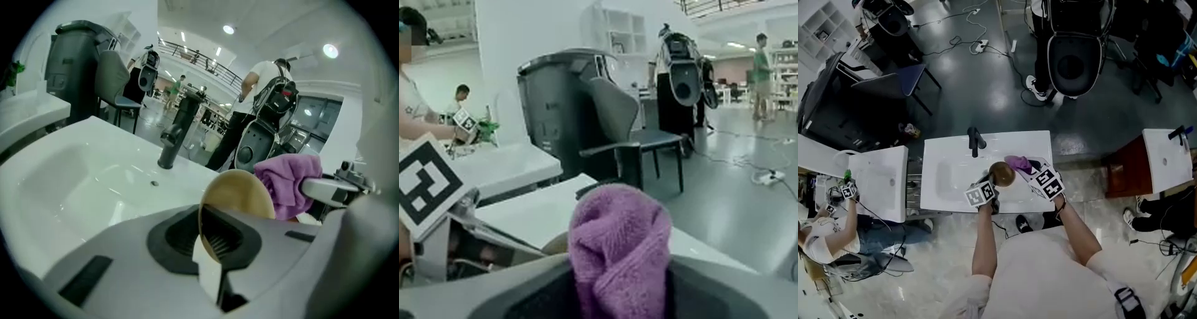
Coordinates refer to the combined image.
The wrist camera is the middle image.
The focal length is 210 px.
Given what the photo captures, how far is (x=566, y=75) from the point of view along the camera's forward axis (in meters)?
1.188

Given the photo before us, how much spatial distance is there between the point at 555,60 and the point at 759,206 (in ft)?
4.997

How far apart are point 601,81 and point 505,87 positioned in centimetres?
83.6

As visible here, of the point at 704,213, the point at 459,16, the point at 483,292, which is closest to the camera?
the point at 483,292

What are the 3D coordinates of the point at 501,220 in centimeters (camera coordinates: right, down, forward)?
(-24.4, 15.3, 49.6)

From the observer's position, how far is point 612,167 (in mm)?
1449

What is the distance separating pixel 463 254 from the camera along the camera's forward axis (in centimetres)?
16.6

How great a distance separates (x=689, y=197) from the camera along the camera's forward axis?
129.8 cm

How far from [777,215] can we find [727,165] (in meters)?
0.786

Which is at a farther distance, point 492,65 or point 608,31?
point 608,31

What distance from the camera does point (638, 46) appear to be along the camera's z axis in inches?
103.72

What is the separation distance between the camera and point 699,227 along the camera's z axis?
1.024 m

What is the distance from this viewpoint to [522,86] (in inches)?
55.48

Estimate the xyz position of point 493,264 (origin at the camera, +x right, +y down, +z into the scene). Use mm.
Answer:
(-100, 99, 177)

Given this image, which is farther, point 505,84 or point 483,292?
point 505,84

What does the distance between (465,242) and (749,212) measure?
1.341 meters

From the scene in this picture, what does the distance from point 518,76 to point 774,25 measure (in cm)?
509.6

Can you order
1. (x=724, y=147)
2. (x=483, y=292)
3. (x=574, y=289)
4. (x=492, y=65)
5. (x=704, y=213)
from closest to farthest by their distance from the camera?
(x=483, y=292)
(x=574, y=289)
(x=704, y=213)
(x=492, y=65)
(x=724, y=147)

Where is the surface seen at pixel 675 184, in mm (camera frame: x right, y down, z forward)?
(583, 193, 1501)

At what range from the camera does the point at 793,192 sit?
104.3 cm

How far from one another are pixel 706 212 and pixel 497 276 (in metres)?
1.285

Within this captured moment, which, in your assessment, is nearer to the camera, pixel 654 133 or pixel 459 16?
pixel 654 133

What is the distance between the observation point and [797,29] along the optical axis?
2.672 m
